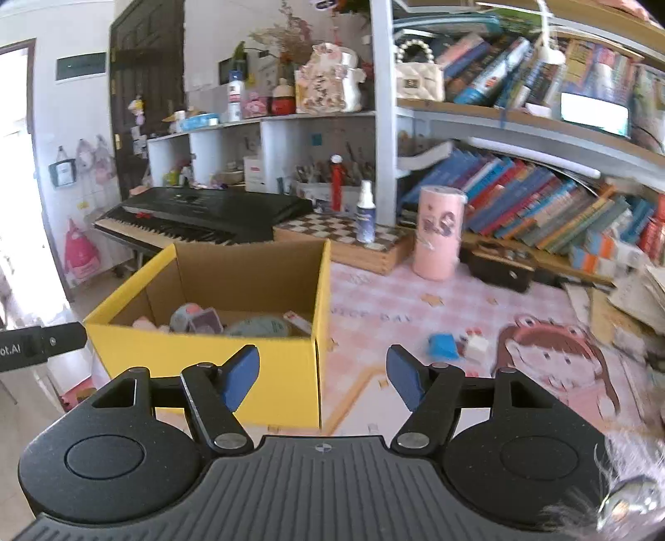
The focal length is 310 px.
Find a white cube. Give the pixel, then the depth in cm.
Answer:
[476,346], 34.4 cm

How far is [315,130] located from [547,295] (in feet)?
2.912

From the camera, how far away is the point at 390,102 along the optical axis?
0.562 m

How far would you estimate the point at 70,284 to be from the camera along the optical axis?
192.0 centimetres

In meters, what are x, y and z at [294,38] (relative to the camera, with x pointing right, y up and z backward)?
(-0.079, 0.703, -0.722)

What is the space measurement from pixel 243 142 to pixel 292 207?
2.051 ft

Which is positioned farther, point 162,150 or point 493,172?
point 162,150

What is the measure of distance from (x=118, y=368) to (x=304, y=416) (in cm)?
19.9

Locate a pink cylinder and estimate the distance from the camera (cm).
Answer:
(437, 233), 50.7 cm

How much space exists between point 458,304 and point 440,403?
0.447 m

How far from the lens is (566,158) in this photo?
0.521 m

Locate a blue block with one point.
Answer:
(443, 346)

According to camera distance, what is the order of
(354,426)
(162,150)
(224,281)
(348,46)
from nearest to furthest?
(354,426) < (224,281) < (348,46) < (162,150)

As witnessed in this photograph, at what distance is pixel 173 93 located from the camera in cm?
134.8

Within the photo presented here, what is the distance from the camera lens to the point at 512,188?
1.857ft

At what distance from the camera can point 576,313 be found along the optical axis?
0.410m

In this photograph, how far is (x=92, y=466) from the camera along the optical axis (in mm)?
39

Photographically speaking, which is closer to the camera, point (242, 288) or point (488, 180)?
point (242, 288)

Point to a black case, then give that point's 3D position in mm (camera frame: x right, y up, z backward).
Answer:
(499,266), at (327, 18, -504)

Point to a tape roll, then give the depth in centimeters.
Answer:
(258, 327), 38.6 centimeters

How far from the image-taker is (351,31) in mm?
689

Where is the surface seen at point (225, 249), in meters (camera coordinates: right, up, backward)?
(-0.133, 0.039, -0.424)
